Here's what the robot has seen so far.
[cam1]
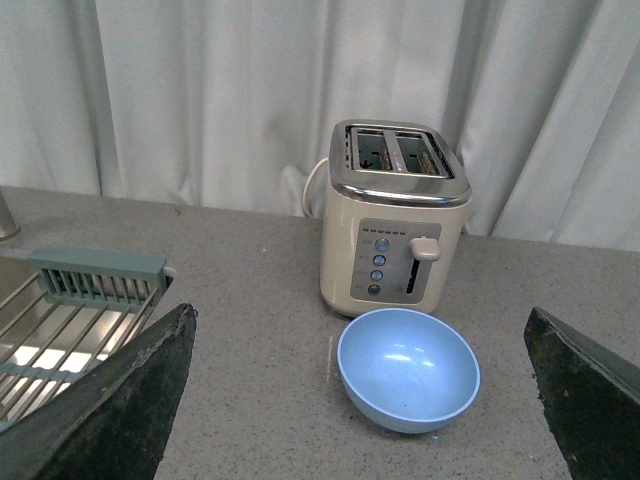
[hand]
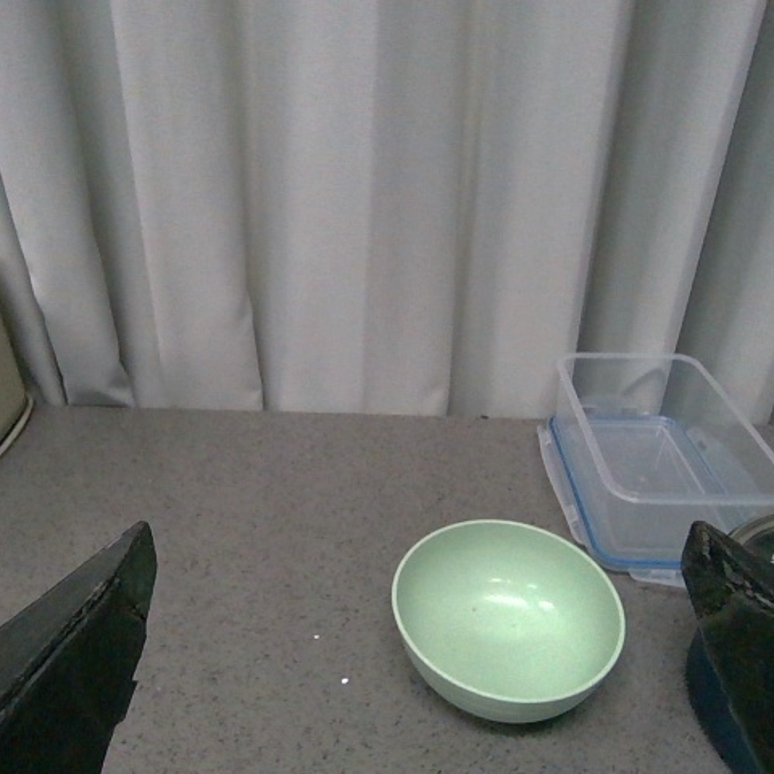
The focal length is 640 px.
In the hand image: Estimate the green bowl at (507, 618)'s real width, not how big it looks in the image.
13.4 cm.
